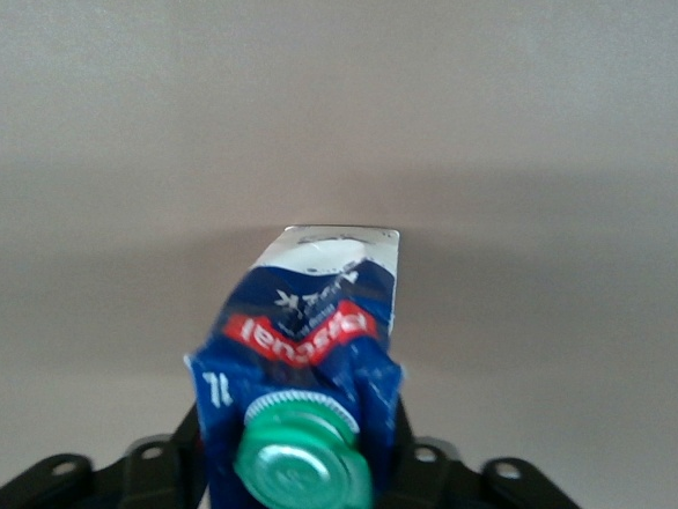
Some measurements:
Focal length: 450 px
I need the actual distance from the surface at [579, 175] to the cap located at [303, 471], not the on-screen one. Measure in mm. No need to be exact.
262 mm.
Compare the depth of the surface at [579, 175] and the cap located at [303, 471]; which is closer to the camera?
The cap located at [303, 471].
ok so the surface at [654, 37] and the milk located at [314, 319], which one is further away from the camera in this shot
The surface at [654, 37].
